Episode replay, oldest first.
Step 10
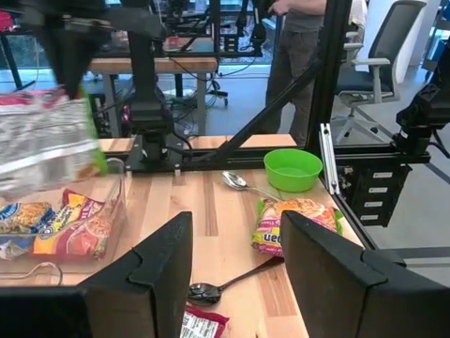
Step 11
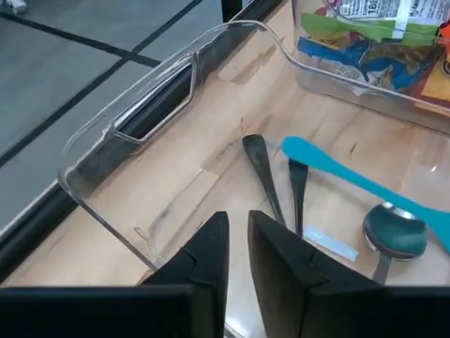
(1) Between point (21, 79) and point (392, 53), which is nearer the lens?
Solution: point (392, 53)
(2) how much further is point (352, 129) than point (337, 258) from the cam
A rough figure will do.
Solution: 3in
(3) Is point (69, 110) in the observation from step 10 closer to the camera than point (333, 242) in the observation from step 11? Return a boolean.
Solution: false
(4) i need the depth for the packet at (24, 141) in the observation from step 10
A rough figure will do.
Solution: 11in
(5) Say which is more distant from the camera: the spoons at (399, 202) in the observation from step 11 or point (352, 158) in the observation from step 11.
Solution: point (352, 158) in the observation from step 11
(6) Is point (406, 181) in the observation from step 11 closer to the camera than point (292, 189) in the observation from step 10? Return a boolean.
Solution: true
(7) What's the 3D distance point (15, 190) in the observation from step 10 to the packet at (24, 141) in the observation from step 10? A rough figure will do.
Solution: 2in
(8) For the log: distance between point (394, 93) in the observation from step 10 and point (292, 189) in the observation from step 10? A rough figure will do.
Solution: 87in
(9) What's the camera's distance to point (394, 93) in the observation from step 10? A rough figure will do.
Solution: 94in
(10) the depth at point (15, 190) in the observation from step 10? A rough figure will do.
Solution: 10in
